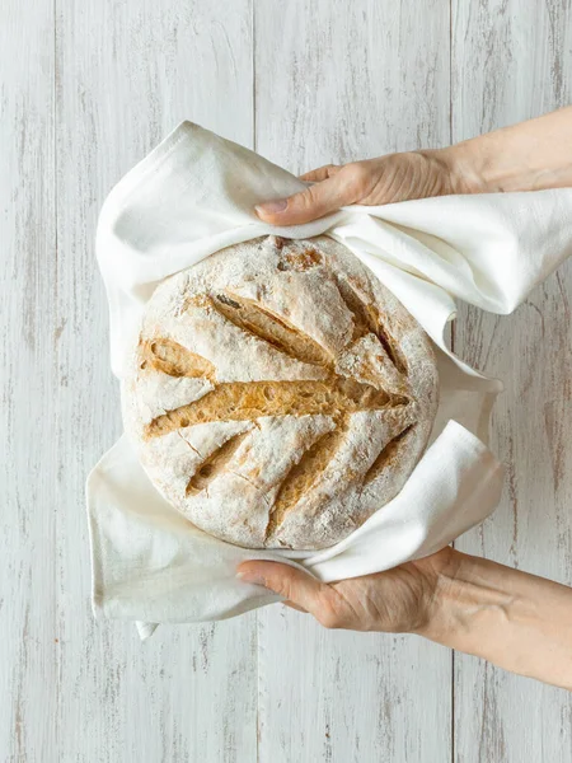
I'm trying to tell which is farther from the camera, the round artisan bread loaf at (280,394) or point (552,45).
Point (552,45) is the more distant one.
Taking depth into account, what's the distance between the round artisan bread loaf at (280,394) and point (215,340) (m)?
It comes to 0.058 metres.
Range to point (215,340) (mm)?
I'd say 827 millimetres.
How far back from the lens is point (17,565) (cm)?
Maybe 105.9 centimetres.
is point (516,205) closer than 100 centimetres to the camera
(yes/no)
Yes
